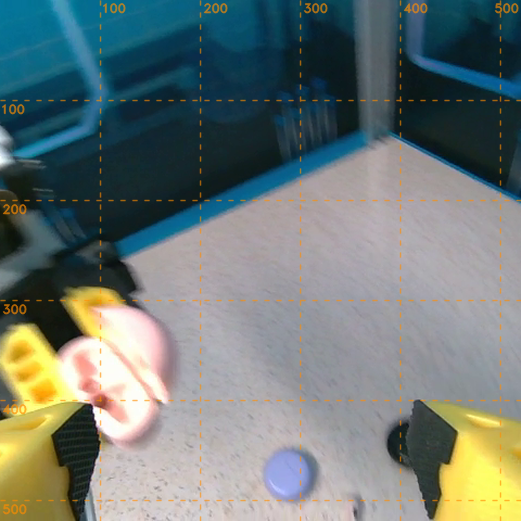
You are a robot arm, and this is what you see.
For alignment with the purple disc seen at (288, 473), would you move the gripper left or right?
right
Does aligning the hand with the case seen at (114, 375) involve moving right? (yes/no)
no
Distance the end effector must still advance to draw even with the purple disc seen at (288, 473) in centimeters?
21.5 cm
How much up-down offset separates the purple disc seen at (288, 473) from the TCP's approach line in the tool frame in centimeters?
down by 29.7 cm
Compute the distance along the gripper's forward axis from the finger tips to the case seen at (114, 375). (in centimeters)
6.1 cm
